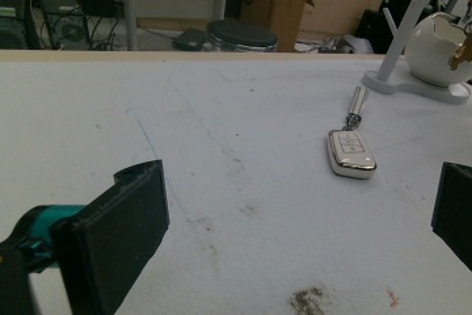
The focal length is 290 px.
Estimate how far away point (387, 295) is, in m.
0.176
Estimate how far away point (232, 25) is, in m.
1.245
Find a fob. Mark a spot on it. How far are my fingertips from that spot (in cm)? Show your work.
Where the fingertips would meet: at (295, 176), depth ≈ 11.4 cm
Fob: at (352, 158), depth ≈ 26.1 cm
Ahead = object depth − fingertip depth = 26.1 − 11.4 = 14.7 cm
Right of the fingertips ≈ 6.4 cm
Down from the fingertips ≈ -0.7 cm
Total distance = √(ahead² + right² + down²) = √(14.7² + 6.4² + (-0.7)²) = 16.0 cm
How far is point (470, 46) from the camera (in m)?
0.432
